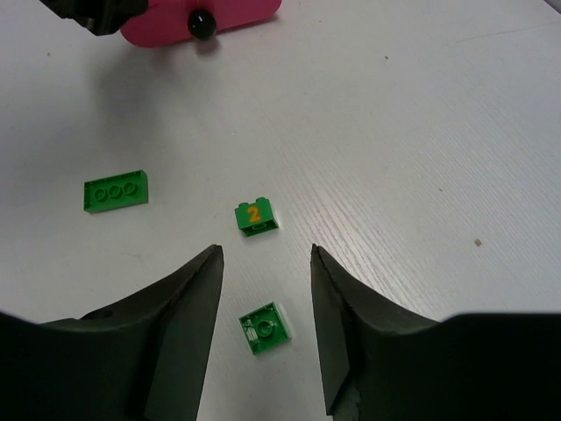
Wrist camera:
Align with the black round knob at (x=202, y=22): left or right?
For the black round knob at (x=202, y=22), it's left.
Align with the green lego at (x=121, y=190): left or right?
For the green lego at (x=121, y=190), it's left.
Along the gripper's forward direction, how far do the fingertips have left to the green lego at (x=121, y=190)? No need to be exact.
About 16 cm, forward only.
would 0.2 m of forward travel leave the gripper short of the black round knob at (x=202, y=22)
Yes.
